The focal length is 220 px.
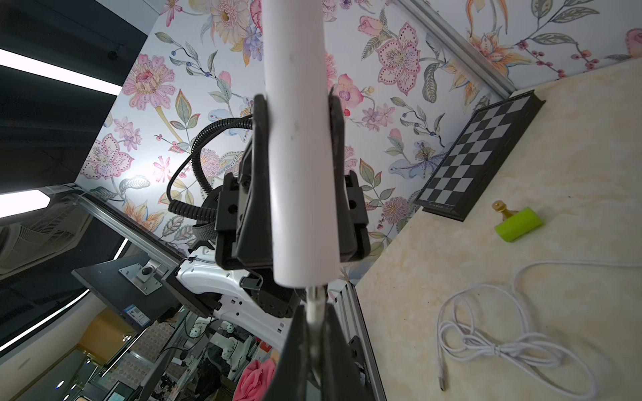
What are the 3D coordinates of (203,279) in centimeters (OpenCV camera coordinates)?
(-16.2, 11.9, 32.8)

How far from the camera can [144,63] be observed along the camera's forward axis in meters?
0.655

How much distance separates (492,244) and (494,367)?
0.188 m

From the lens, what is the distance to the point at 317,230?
0.069m

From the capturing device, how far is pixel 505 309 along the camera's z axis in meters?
0.332

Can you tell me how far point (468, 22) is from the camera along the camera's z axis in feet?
1.908

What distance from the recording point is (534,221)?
1.163 ft

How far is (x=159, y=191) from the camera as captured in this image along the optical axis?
0.727m

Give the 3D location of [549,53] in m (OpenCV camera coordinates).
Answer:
(0.534, -0.292, 0.506)

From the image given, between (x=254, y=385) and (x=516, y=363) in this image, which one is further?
(x=254, y=385)

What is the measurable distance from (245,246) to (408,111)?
730mm

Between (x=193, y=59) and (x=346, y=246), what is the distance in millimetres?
760

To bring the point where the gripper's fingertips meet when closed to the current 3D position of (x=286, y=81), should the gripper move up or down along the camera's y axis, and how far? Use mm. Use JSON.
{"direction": "up", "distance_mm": 84}

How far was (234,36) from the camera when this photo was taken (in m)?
0.640

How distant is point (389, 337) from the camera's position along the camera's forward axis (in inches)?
19.17

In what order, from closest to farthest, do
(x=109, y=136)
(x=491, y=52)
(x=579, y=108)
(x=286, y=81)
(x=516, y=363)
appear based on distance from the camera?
(x=286, y=81)
(x=516, y=363)
(x=579, y=108)
(x=491, y=52)
(x=109, y=136)

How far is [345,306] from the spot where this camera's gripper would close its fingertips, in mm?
679

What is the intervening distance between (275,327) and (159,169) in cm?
60.0

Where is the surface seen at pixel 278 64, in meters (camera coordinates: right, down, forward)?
(-0.012, -0.039, 0.074)

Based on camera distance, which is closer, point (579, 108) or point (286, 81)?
point (286, 81)

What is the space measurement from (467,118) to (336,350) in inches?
32.74

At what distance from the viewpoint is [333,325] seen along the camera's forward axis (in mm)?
80

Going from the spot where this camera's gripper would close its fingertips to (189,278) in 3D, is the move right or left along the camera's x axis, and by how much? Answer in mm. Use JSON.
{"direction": "left", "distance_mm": 189}

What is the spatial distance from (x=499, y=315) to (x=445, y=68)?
63.7cm

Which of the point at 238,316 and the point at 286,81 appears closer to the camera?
the point at 286,81

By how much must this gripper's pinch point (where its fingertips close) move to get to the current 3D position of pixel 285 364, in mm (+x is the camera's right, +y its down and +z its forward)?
(-9, -3, -28)

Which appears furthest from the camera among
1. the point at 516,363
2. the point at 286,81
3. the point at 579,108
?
the point at 579,108
